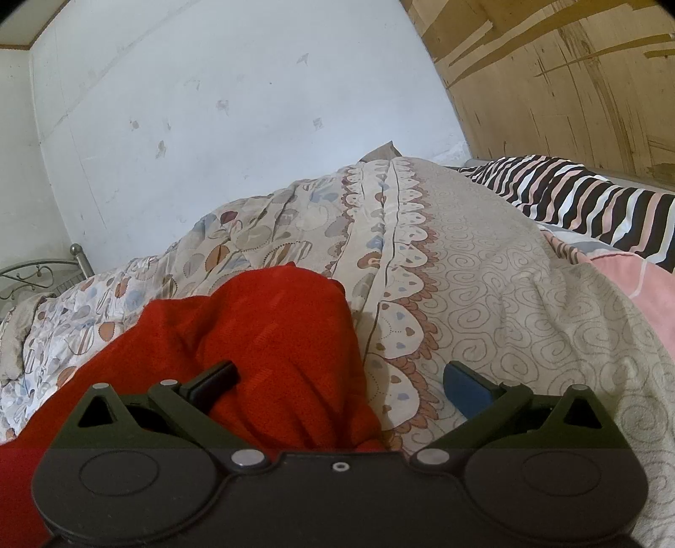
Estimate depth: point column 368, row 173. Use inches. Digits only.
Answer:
22.9
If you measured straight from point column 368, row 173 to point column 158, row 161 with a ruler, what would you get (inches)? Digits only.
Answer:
53.2
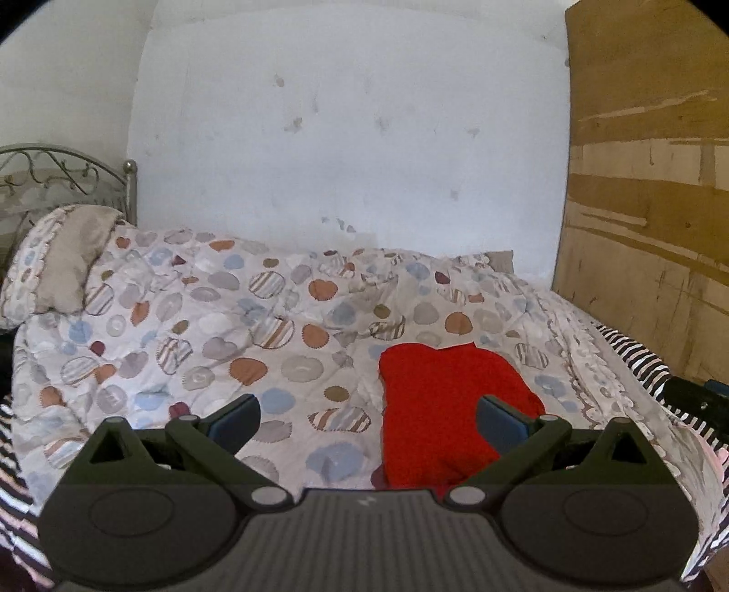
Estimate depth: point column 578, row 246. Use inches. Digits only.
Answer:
54.6
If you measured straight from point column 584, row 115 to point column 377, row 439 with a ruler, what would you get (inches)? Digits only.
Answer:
68.4
